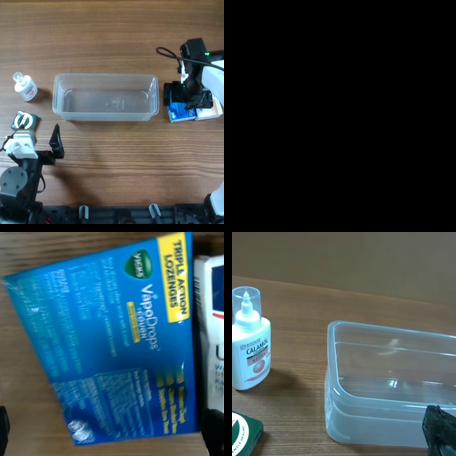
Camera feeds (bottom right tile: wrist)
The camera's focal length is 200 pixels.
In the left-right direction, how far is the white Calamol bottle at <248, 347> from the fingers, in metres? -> Should be 0.092 m left.
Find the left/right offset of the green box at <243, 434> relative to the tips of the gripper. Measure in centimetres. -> 8.7 cm left, roughly.
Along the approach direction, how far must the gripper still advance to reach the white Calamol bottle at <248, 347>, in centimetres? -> 13.9 cm.
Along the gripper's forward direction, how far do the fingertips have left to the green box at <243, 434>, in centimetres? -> 7.5 cm more.
